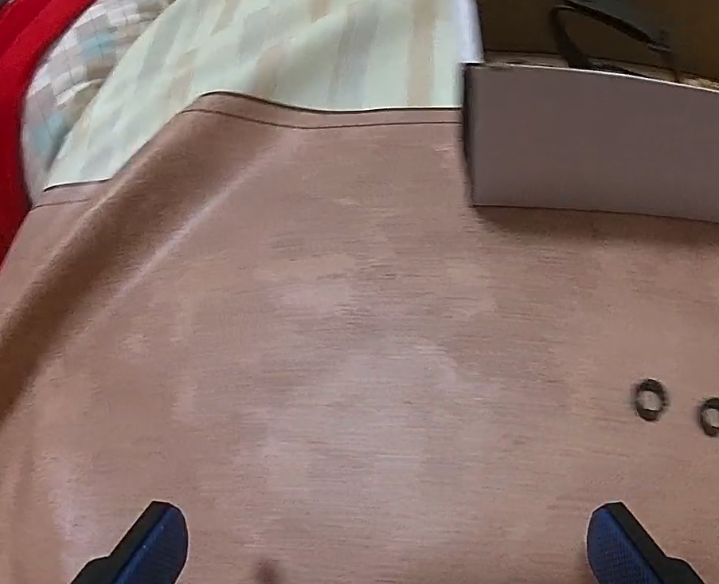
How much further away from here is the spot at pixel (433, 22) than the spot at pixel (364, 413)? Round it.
0.10 metres.

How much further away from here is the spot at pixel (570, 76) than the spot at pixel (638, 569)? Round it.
0.06 metres.

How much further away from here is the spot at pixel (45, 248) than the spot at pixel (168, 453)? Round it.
0.06 metres.

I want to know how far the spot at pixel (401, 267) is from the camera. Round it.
0.18 metres.

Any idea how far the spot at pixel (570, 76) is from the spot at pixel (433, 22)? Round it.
0.16 metres.

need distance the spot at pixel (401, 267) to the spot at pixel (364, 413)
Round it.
0.06 metres.

